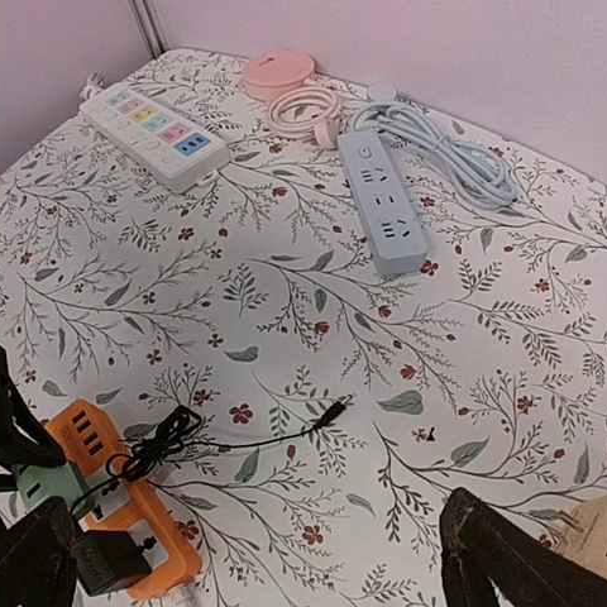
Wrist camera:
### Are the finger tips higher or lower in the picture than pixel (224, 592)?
The finger tips are higher in the picture.

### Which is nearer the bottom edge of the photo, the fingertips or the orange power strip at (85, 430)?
The fingertips are nearer the bottom of the photo than the orange power strip at (85, 430).

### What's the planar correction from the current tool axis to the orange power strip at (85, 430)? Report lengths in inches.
Move the gripper 4.9 in left and 5.0 in down.

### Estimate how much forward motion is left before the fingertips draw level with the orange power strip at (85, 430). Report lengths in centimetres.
I'd say 17.1 cm.

